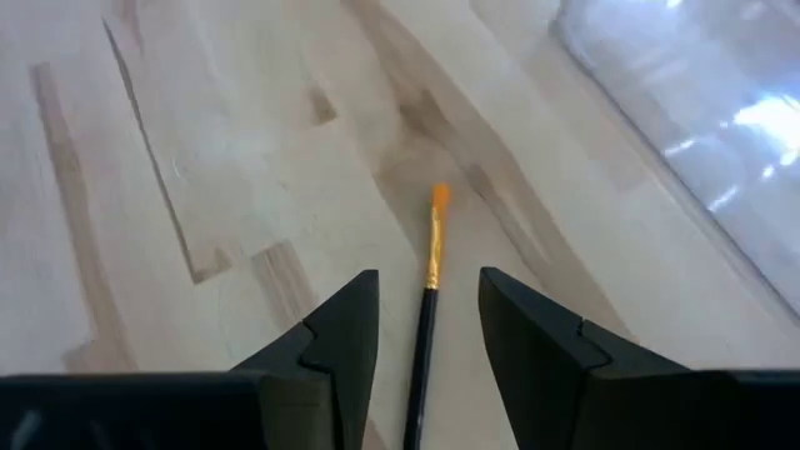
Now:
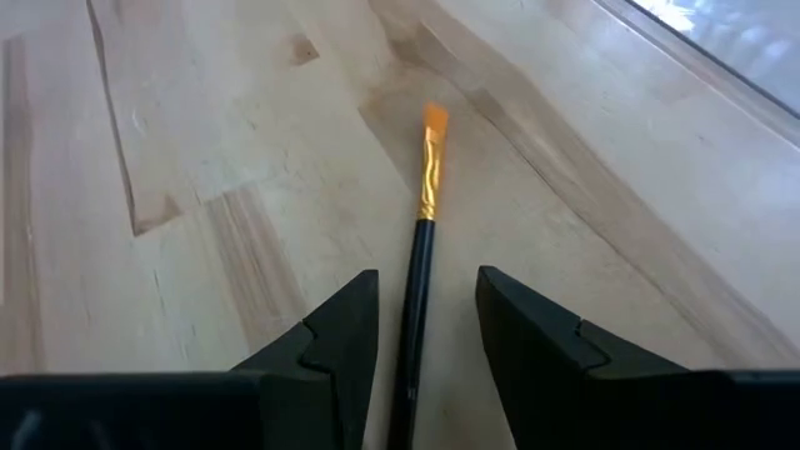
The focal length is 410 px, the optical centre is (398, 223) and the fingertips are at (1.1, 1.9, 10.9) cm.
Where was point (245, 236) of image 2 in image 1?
[288, 291]
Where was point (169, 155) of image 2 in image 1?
[213, 209]
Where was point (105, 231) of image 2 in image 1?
[169, 277]
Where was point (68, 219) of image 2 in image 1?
[134, 265]
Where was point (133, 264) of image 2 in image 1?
[197, 309]
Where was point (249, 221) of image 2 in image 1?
[289, 278]
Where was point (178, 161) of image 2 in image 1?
[221, 216]
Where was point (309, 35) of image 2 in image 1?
[327, 92]
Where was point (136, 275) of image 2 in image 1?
[202, 319]
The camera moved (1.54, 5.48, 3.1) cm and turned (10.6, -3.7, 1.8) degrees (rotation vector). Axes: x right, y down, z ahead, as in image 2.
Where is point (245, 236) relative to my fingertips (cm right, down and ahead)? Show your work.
Same point in image 1: (288, 291)
Lens distortion: small
With the camera's turn undone = (288, 291) rotated by (-10.6, 3.7, -1.8) degrees = (315, 374)
Shift in y = 374 - 236 = 138 px
Pixels from centre = 374 - 223 = 151 px
Depth = (focal length · move down - pixels from centre · move ahead) / shift = (410 · 5.48 - 151 · 3.1) / 138 = (2246.8 - 468.1) / 138 = 1778.7 / 138 = 12.9 cm
Right of the camera = (x - centre x) · depth / focal length = (245 - 398) · 12.9 / 410 = -4.8 cm
Down from the camera = (y - centre y) · depth / focal length = (236 - 223) · 12.9 / 410 = 0.4 cm
Offset = (right, down, depth) - fingertips = (-4.8, 0.4, 12.9) - (1.1, 1.9, 10.9) = (-5.9, -1.5, 2.0) cm
If I closed now, would that point be between the fingertips? no
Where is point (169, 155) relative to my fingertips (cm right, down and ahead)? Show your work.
Same point in image 1: (213, 209)
Lens distortion: small
With the camera's turn undone = (213, 209) rotated by (-10.6, 3.7, -1.8) degrees = (243, 290)
Shift in y = 290 - 155 = 135 px
Pixels from centre = 290 - 223 = 67 px
Depth = (focal length · move down - pixels from centre · move ahead) / shift = (410 · 5.48 - 67 · 3.1) / 135 = (2246.8 - 207.7) / 135 = 2039.1 / 135 = 15.1 cm
Right of the camera = (x - centre x) · depth / focal length = (169 - 398) · 15.1 / 410 = -8.4 cm
Down from the camera = (y - centre y) · depth / focal length = (155 - 223) · 15.1 / 410 = -2.5 cm
Offset = (right, down, depth) - fingertips = (-8.4, -2.5, 15.1) - (1.1, 1.9, 10.9) = (-9.5, -4.4, 4.2) cm
If I closed now, would that point be between the fingertips? no
